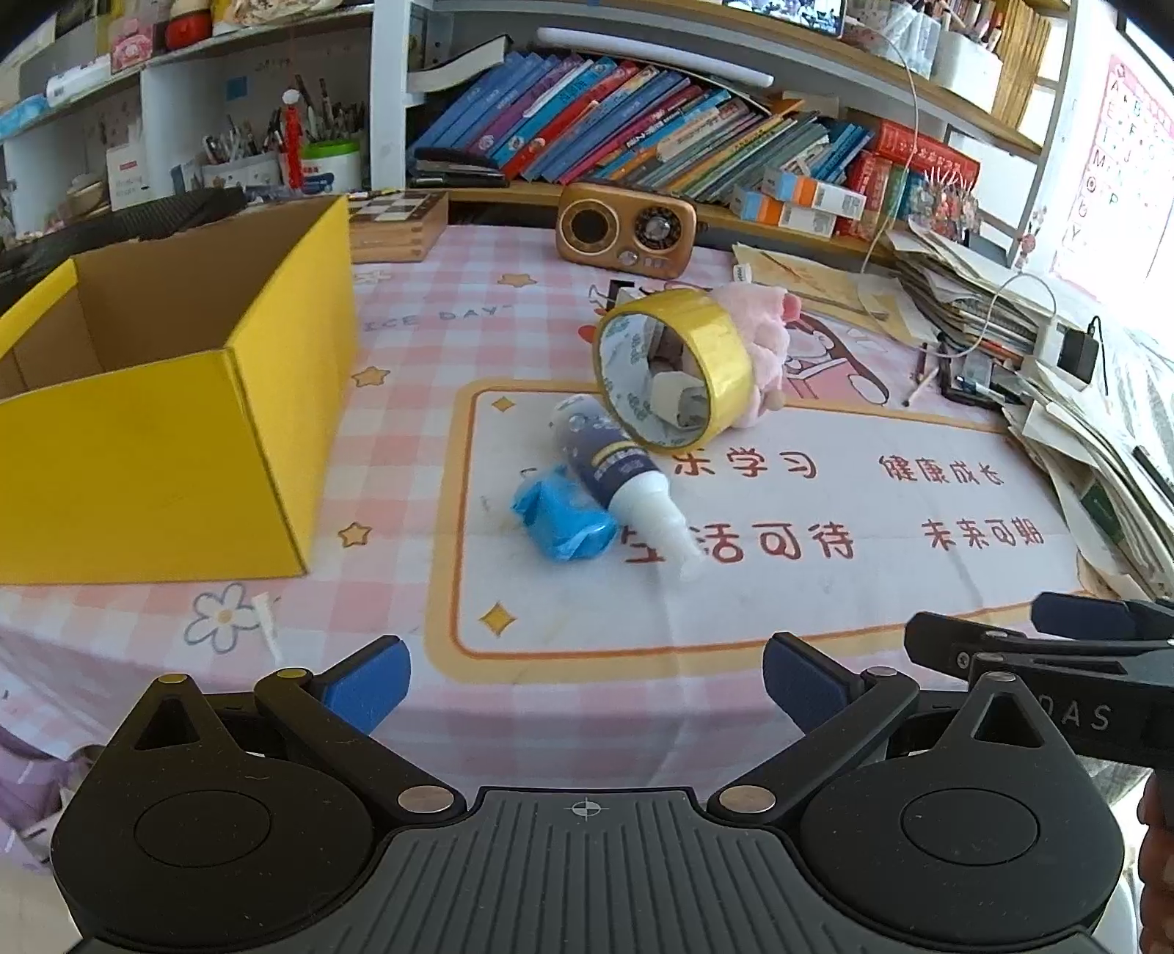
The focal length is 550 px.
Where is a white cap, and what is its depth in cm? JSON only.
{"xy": [647, 504], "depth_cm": 24.6}
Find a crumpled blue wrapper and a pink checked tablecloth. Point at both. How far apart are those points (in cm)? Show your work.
Crumpled blue wrapper: pixel (562, 518), depth: about 23.6 cm
Pink checked tablecloth: pixel (397, 412), depth: about 31.2 cm
Offset across the image: about 12.1 cm
Depth offset = 31.2 - 23.6 = 7.6 cm
Straight-line distance = sqrt(offset across the image^2 + depth offset^2) = sqrt(12.1^2 + 7.6^2) = 14.3 cm
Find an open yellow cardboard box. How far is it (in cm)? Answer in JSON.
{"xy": [169, 456], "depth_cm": 15.8}
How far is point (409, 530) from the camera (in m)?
0.250
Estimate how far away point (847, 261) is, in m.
0.648
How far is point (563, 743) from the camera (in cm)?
20.9
